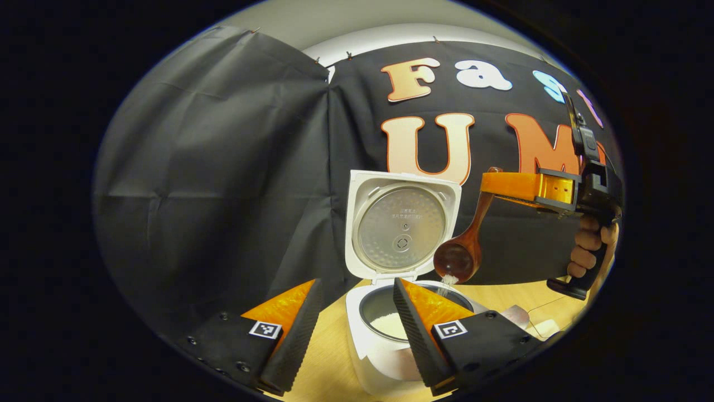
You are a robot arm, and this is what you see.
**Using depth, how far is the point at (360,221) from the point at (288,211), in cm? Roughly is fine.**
39 centimetres

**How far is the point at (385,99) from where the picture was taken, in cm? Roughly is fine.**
64 centimetres

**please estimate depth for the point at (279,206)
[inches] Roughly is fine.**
23 inches

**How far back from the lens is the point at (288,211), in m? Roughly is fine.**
0.62 metres

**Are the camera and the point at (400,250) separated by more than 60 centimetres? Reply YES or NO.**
NO

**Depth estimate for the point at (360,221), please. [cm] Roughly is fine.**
33 centimetres

